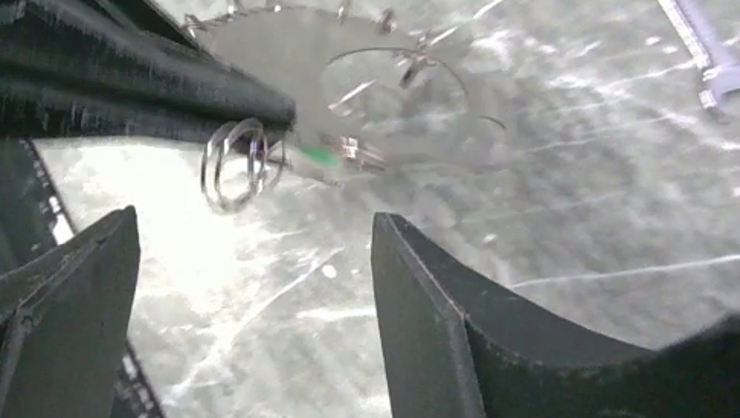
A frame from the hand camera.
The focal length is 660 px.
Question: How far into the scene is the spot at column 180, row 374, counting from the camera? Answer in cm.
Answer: 40.7 cm.

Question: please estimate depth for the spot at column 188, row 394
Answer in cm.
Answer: Approximately 40.6 cm.

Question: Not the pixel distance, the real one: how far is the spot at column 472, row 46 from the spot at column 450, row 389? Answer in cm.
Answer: 34.2 cm or so.

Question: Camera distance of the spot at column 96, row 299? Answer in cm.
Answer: It's 11.0 cm away.

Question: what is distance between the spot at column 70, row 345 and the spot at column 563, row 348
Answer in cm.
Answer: approx 6.9 cm

